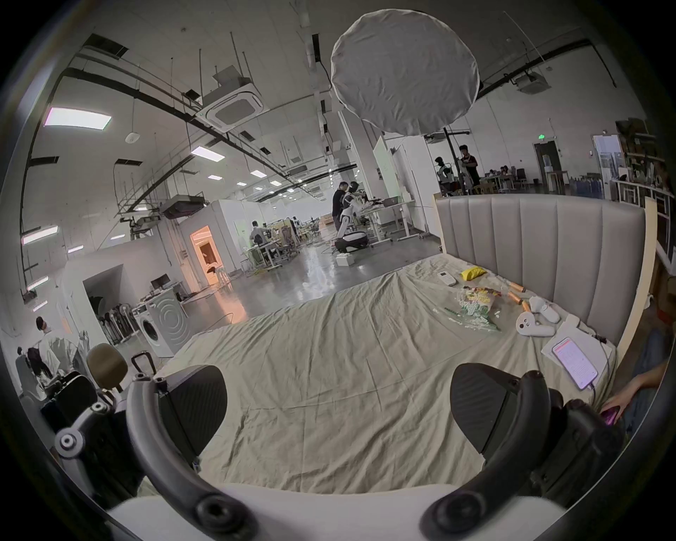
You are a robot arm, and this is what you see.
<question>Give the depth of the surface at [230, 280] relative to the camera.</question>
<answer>~20.8 feet</answer>
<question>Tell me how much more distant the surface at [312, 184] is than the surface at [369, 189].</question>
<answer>~4.8 feet</answer>
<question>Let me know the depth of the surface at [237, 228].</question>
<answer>~22.3 feet</answer>
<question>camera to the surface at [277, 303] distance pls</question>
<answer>~9.4 feet</answer>
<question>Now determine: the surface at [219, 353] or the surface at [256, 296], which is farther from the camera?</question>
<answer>The surface at [256, 296]</answer>
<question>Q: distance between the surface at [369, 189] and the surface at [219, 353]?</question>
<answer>~18.2 feet</answer>
